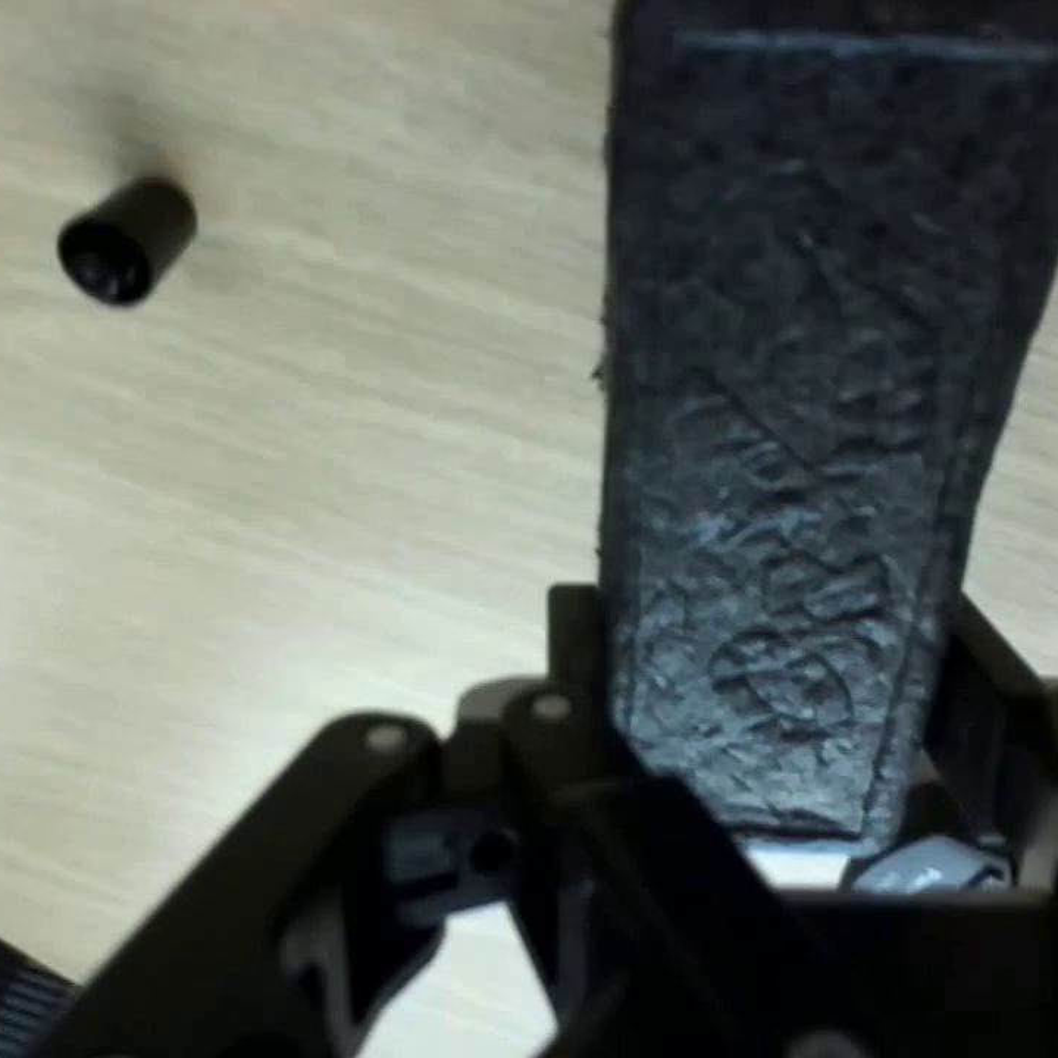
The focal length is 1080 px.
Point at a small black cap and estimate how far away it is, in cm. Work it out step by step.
Position in the image: (124, 240)
Edge pixels: (80, 287), (179, 188)
Apparent span = √((179 - 80)² + (287 - 188)²) = 140 px
True span ≈ 2.7 cm
Distance = focal length × true span / apparent span = 1080 × 2.7 / 140 = 20.8 cm
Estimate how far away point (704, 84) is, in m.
0.106
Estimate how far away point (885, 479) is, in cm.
12.8
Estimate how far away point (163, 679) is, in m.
0.309
